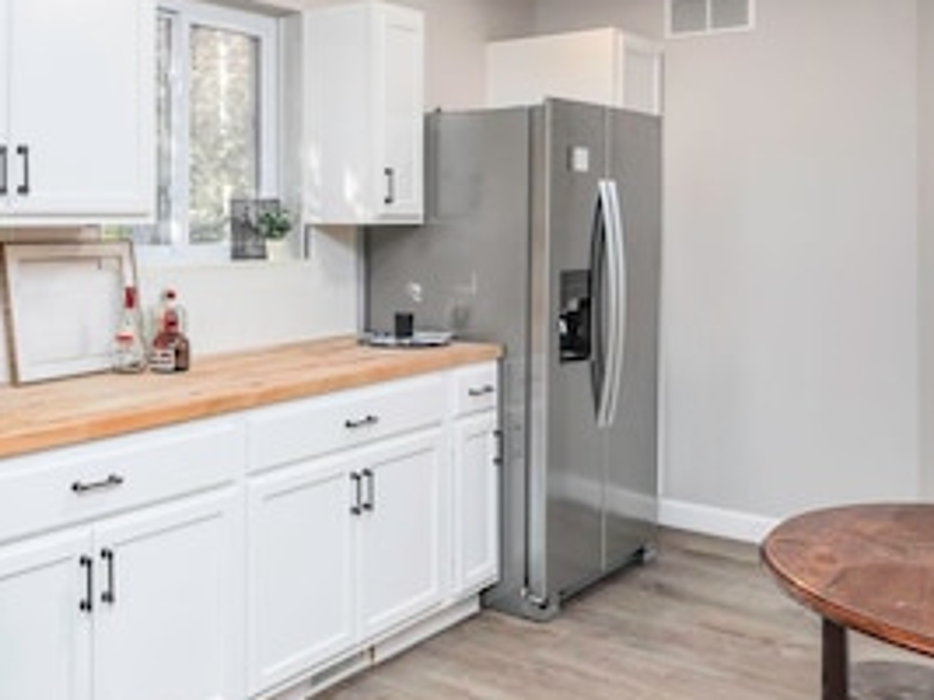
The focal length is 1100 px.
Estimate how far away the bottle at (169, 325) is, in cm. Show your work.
Edges: (168, 287), (168, 373)
True size ≈ 25.2 cm
Size in pixels = 373 - 287 = 86 px
Depth = focal length * true size / size in pixels = 1100 * 25.2 / 86 = 322.3 cm
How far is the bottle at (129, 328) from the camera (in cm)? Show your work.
Edges: (131, 283), (129, 373)
True size ≈ 26.3 cm
Size in pixels = sqrt((131 - 129)^2 + (373 - 283)^2) = 90 px
Depth = focal length * true size / size in pixels = 1100 * 26.3 / 90 = 321.4 cm
